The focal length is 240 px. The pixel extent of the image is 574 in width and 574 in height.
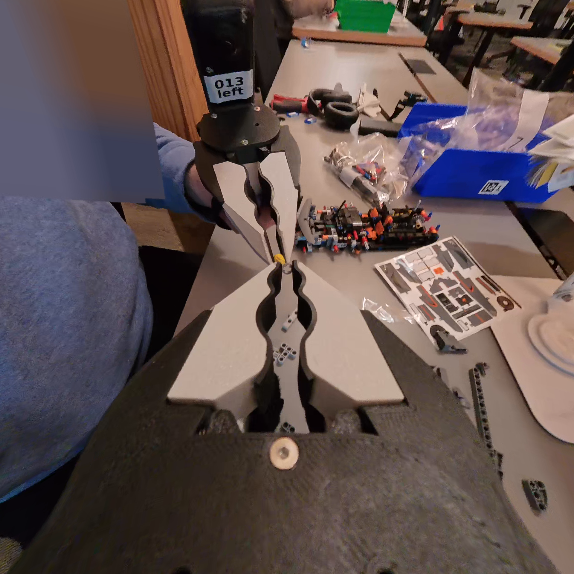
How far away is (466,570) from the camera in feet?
0.120

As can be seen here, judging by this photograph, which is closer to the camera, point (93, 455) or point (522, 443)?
point (93, 455)

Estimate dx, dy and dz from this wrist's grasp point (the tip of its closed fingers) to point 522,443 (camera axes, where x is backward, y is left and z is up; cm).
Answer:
(-10.5, -25.1, -18.2)

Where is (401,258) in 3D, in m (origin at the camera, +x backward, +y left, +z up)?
(-0.396, -0.189, 0.047)

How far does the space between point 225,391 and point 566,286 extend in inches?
18.94

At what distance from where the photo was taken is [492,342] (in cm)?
32.4

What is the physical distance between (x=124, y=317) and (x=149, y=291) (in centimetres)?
11.6

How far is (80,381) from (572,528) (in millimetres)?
488

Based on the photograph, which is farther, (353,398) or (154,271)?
(154,271)

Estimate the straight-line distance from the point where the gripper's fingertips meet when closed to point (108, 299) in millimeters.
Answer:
264

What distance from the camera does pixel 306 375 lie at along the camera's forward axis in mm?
71

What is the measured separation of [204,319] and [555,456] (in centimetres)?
38.7

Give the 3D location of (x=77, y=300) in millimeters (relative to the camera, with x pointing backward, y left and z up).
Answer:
(-258, 224, -15)

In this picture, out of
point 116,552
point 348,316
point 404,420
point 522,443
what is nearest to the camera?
point 116,552

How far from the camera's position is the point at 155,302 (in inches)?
16.40

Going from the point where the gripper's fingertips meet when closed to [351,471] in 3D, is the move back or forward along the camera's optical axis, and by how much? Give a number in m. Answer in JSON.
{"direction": "back", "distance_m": 0.105}

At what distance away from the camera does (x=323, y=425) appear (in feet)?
0.850

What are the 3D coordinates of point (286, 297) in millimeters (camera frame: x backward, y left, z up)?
(-353, 1, -16)

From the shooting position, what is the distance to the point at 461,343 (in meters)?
0.322

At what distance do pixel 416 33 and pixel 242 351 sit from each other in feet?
6.940

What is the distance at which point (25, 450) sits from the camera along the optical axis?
0.214 metres

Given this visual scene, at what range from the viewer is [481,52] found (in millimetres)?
2957

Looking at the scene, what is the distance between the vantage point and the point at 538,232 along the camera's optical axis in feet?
1.498

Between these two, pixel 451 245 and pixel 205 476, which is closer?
pixel 205 476

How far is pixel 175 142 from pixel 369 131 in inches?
22.15

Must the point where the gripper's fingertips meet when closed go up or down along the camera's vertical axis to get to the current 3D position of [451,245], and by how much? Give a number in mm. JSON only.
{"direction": "up", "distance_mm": 55}

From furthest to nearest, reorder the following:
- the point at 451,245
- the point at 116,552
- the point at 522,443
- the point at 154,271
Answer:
1. the point at 154,271
2. the point at 451,245
3. the point at 522,443
4. the point at 116,552
